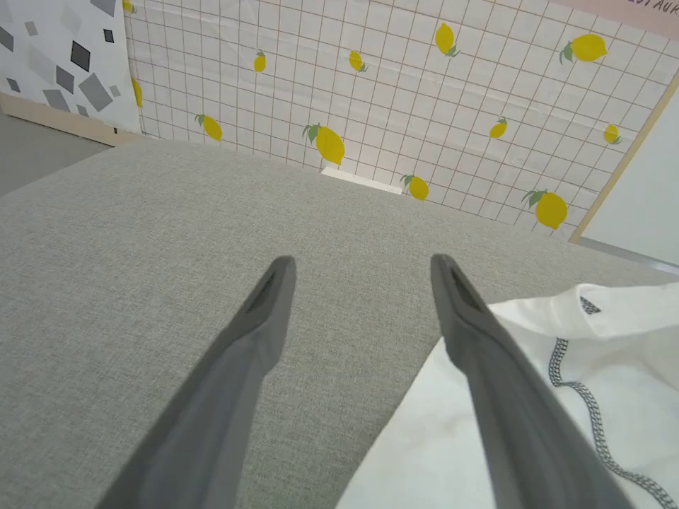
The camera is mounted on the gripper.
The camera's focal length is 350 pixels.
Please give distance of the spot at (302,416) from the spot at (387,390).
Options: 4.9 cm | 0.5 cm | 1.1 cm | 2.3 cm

4.9 cm

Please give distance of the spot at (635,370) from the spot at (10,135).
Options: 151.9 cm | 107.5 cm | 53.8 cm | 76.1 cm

151.9 cm

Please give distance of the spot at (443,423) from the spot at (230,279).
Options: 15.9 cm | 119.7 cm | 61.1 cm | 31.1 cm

15.9 cm

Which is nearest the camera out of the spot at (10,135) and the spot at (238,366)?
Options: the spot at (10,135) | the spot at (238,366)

the spot at (238,366)

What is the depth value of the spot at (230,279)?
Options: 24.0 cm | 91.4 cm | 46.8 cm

24.0 cm

